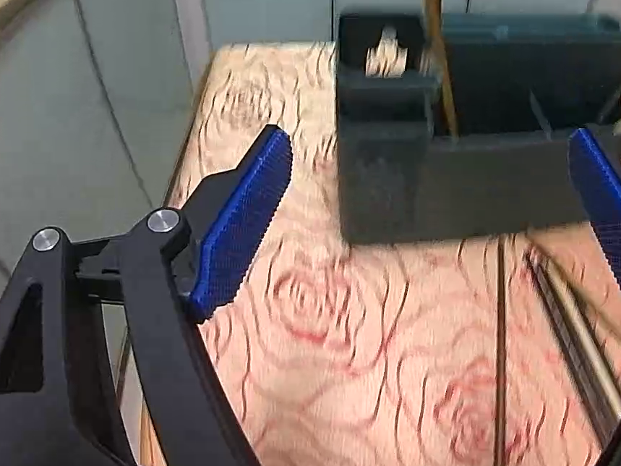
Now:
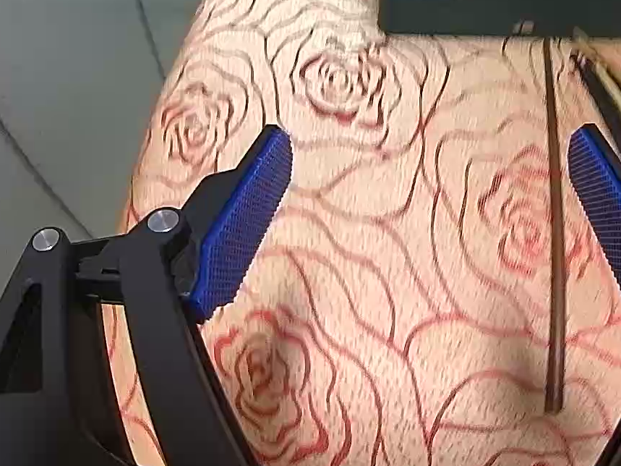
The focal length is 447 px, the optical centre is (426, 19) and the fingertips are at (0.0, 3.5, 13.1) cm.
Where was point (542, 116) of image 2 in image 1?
[492, 324]
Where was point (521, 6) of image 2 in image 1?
[474, 220]
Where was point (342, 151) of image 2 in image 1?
[317, 370]
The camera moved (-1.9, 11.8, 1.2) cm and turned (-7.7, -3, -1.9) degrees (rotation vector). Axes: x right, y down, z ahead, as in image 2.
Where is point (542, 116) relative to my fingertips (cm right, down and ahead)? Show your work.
Same point in image 1: (492, 324)
Lens distortion: too large to triangulate
Depth by eye ≈ 26.8 cm
Right of the camera ≈ 7.2 cm
Down from the camera ≈ 6.0 cm
From the fingertips = (right, down, depth) − fingertips = (7.2, 6.0, 26.8) − (0.0, 3.5, 13.1) = (7.2, 2.5, 13.7) cm
Between the fingers? no
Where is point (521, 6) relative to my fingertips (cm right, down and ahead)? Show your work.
Same point in image 1: (474, 220)
Lens distortion: too large to triangulate
Depth by eye ≈ 31.2 cm
Right of the camera = (x − centre x) × depth / focal length = (521 − 426) × 31.2 / 447 = 6.6 cm
Down from the camera = (y − centre y) × depth / focal length = (6 − 19) × 31.2 / 447 = -0.9 cm
From the fingertips = (right, down, depth) − fingertips = (6.6, -0.9, 31.2) − (0.0, 3.5, 13.1) = (6.6, -4.4, 18.1) cm
Between the fingers? no
